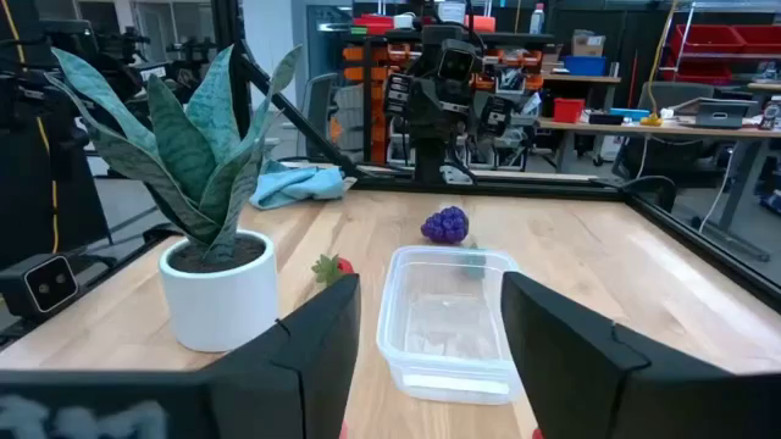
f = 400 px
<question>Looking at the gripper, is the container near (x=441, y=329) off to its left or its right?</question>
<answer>right</answer>
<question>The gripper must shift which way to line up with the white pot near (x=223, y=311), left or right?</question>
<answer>left</answer>
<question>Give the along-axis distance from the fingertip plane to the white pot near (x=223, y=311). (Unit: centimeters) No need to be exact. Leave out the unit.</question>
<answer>19</answer>
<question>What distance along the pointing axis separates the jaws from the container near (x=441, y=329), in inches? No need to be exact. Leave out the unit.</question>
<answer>9</answer>
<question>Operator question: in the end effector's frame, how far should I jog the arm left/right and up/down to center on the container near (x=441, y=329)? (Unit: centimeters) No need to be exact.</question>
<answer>right: 4, then down: 17</answer>
